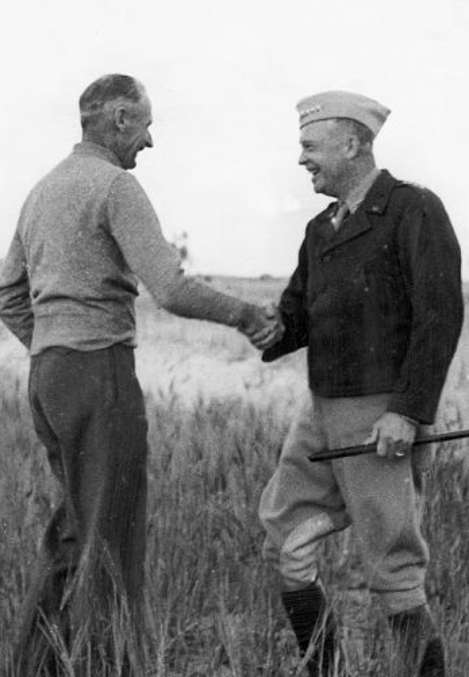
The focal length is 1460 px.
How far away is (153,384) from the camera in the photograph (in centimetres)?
905

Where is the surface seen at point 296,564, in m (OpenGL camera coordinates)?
(0.17, -0.61, -3.93)

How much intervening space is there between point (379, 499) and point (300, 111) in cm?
105

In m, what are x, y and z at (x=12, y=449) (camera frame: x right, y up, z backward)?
(-0.98, -0.49, -6.42)

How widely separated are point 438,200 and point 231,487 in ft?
6.61

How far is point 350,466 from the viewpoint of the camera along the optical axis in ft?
12.4

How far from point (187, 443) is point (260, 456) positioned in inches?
18.8

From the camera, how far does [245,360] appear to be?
941 centimetres

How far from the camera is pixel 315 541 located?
3.95 meters

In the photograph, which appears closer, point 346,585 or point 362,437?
point 362,437

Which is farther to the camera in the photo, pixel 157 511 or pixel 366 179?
pixel 157 511

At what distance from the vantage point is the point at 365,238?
381 cm

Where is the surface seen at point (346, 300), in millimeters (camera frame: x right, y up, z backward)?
(292, 99, -3801)

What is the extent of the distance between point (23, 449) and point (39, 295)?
276 centimetres

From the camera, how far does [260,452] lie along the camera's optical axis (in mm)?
5873

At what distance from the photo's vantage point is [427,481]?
5.33 metres

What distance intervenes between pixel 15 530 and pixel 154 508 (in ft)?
2.33

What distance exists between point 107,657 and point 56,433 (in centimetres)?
60

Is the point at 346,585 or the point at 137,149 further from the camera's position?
the point at 346,585

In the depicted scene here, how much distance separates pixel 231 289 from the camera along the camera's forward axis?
34.8ft

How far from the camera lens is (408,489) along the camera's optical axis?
3.76m
